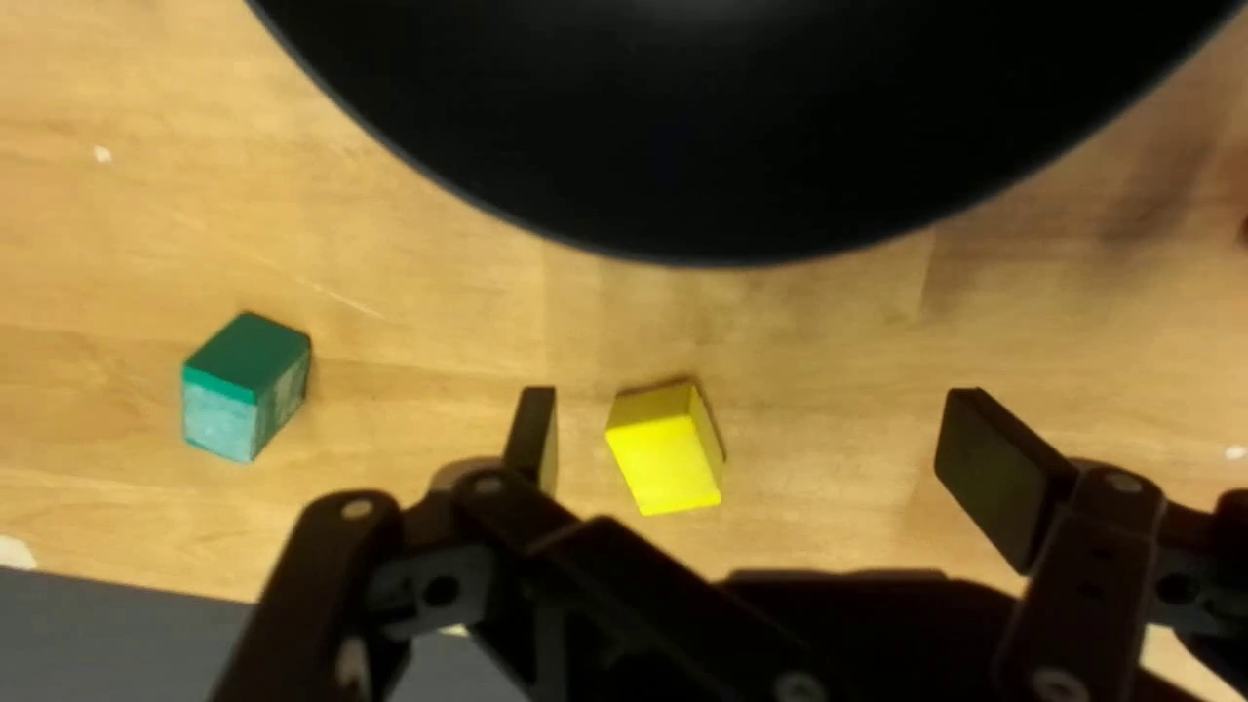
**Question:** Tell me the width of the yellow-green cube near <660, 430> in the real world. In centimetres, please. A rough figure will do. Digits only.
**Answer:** 3

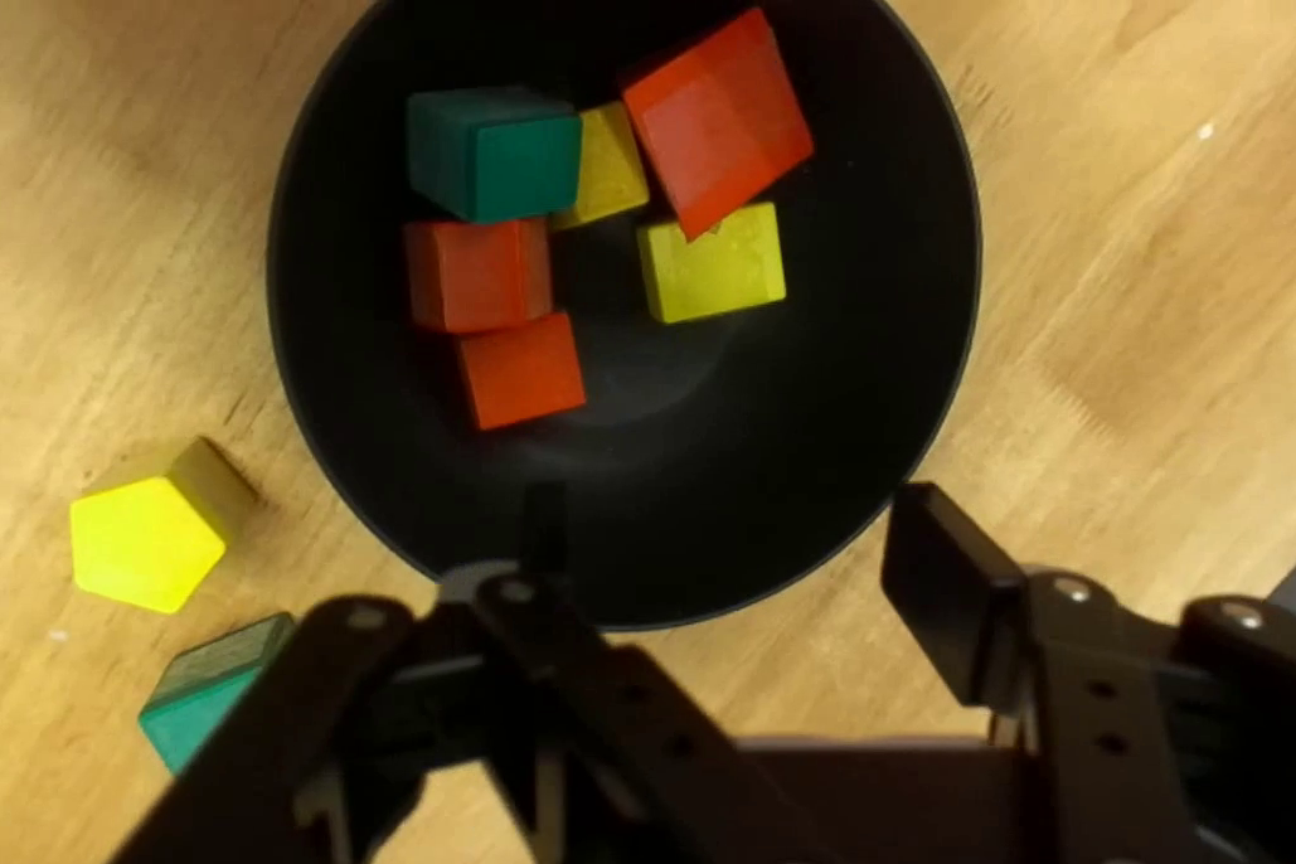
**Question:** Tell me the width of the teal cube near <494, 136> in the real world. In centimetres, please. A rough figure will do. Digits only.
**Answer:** 4

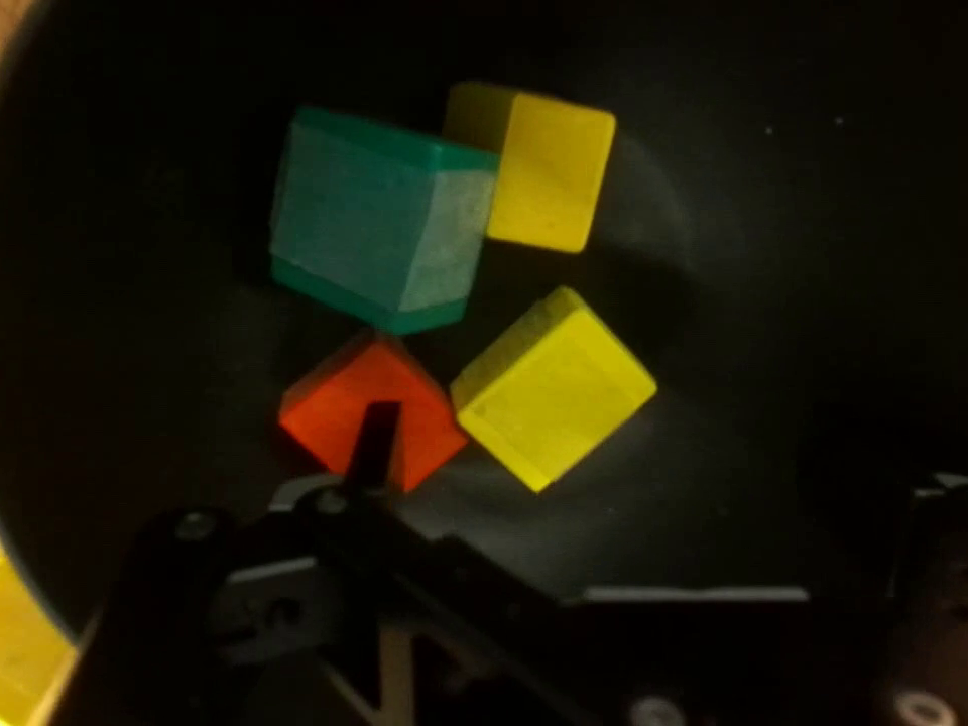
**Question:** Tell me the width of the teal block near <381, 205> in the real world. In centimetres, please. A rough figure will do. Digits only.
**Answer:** 4

